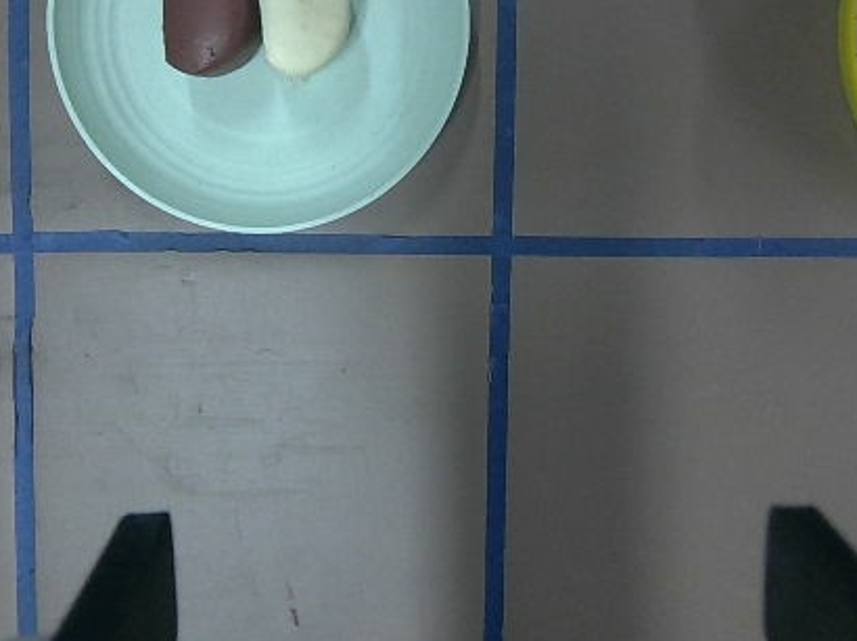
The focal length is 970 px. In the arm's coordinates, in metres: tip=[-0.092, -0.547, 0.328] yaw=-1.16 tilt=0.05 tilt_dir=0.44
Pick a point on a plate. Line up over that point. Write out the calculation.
Plate: pixel (253, 151)
Going straight down, the gripper lands at: (414, 263)
Gap right in the picture ≈ -0.080 m
Gap up in the picture ≈ 0.058 m
Picture right, in the arm's axes = (cos(yaw), sin(yaw)) = (cos(-1.16), sin(-1.16)) = (0.399, -0.917)
Picture up, in the arm's axes = (-sin(yaw), cos(yaw)) = (0.917, 0.399)
Move = gap right × picture right + gap up × picture up = -0.080 × (0.399, -0.917) + 0.058 × (0.917, 0.399) = (0.021, 0.097) m
New position = tip + move = (-0.092, -0.547) + (0.021, 0.097) = (-0.071, -0.450) m
Length of the move = √(0.021² + 0.097²) = 0.099 m
Lined up to begin with (within 0.02 m)? 0.099 ≥ 0.02, so no
